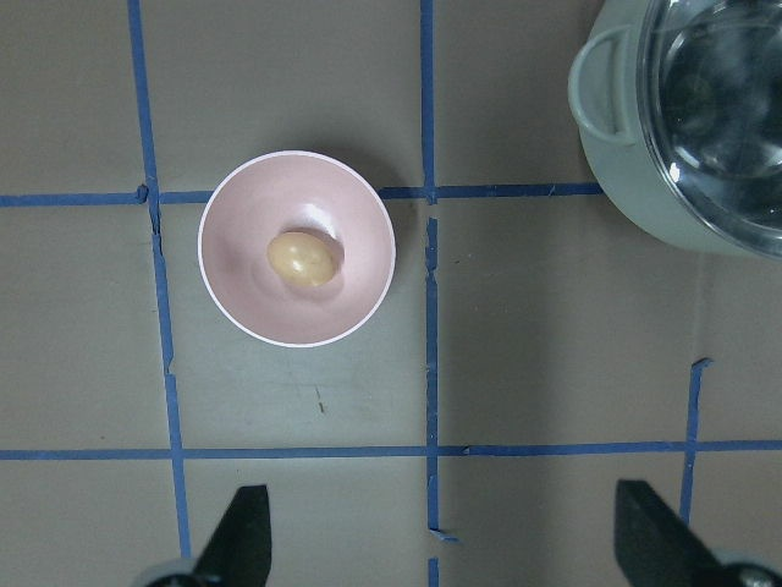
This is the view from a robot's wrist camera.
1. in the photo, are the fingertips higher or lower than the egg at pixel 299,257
lower
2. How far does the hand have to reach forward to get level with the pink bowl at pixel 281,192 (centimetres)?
32.4 cm
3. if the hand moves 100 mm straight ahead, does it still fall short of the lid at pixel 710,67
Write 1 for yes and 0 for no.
1
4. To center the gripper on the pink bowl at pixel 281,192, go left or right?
left
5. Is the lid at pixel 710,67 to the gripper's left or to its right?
right
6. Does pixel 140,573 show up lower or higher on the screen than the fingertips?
lower
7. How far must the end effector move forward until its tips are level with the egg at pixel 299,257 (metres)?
0.305 m
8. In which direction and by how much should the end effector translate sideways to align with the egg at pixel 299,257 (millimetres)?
left by 91 mm
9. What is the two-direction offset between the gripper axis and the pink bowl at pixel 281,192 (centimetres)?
left by 10.8 cm, up by 10.7 cm
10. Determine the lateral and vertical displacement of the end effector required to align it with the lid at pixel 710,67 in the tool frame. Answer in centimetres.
right by 22.2 cm, up by 19.7 cm
